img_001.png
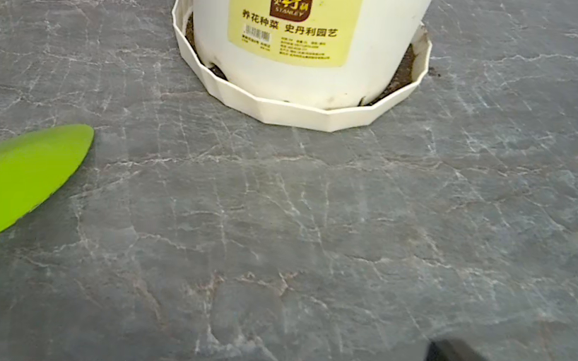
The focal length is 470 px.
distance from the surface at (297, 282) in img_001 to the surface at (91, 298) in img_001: 0.091m
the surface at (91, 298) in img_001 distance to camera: 0.201m
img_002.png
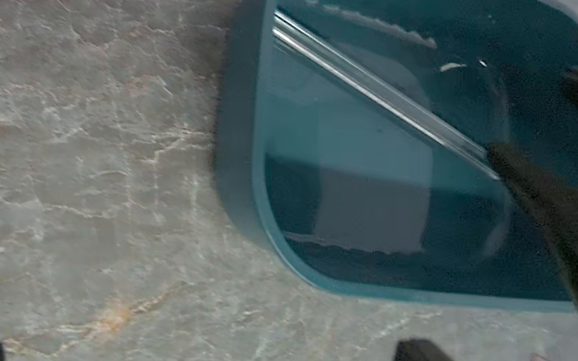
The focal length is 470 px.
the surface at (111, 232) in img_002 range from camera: 0.227m
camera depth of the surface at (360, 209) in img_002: 0.310m
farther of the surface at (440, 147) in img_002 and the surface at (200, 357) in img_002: The surface at (440, 147) in img_002
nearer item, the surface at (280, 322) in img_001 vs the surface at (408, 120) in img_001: The surface at (280, 322) in img_001
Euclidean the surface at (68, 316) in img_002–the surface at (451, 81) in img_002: 0.278m
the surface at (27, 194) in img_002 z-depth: 0.204m
